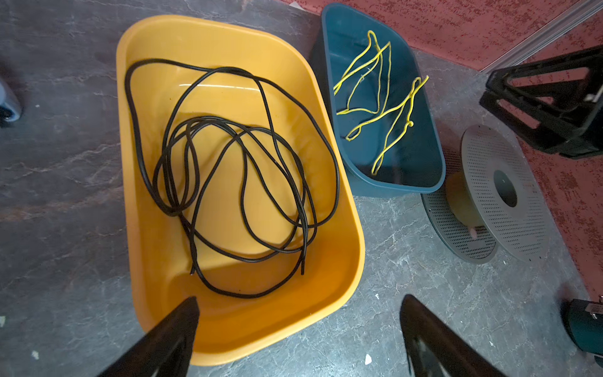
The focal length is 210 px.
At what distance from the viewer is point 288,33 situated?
32.4 cm

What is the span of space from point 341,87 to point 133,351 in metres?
0.35

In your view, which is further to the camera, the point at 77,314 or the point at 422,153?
the point at 422,153

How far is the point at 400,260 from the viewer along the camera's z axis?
0.918ft

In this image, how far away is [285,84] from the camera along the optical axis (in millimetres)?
241

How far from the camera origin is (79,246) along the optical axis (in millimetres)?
160

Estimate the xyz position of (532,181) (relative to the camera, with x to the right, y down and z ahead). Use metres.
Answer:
(0.391, -0.008, 0.354)

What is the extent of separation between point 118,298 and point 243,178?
5.19 inches

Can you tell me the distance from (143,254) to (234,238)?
0.274ft

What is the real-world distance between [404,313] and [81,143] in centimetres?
26.1

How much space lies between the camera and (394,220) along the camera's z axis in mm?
298

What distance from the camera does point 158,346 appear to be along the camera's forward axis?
0.07 meters

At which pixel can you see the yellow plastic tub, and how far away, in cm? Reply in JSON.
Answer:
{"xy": [228, 325], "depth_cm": 15.1}

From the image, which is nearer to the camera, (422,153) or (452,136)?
(422,153)

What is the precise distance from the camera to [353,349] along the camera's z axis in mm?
220

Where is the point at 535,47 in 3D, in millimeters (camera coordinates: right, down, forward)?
(617, -339, 551)

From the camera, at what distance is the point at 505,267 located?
36.8cm

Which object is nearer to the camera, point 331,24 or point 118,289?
point 118,289
